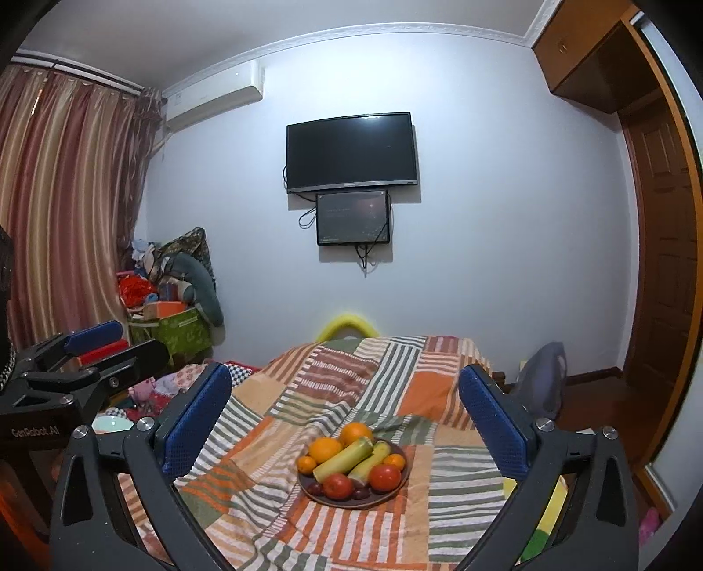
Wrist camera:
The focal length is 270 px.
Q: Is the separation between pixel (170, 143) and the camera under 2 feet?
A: No.
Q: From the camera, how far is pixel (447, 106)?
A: Estimated at 4.1 feet.
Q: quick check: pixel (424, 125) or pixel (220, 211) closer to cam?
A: Pretty sure it's pixel (424, 125).
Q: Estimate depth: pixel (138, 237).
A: Close to 5.7 feet.
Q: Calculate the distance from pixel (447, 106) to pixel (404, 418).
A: Estimated: 5.4 feet.
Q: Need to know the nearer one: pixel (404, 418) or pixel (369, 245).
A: Pixel (404, 418), by the look of it.
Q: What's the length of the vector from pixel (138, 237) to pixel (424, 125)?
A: Close to 7.4 feet.
